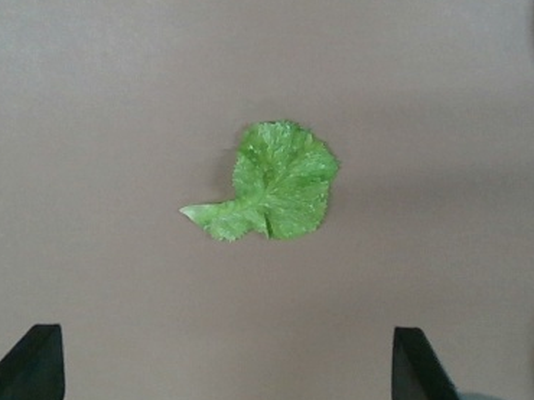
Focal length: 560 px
Gripper aimed at the leaf at [280, 181], within 20 mm? Write 1 for yes and 0 for no.
0
how far ahead along the gripper direction is the leaf at [280, 181]
433 mm
